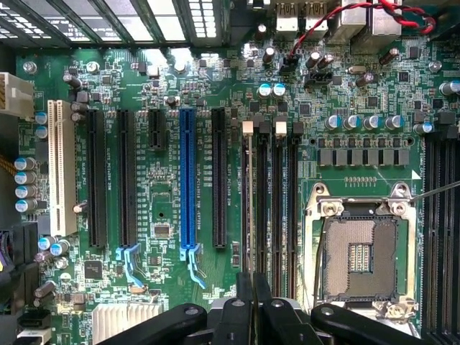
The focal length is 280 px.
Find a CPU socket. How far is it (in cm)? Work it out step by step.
Position in the image: (359, 255)
Opposite edges: (303, 246), (415, 246)
Size in the image = 415 − 303 = 112 px
Actual size ≈ 7.8 cm
Depth = focal length × actual size ÷ size in the image = 280 × 7.8 ÷ 112 = 19.5 cm
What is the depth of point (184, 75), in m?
0.189
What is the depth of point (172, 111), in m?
0.189
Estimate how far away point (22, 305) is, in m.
0.177
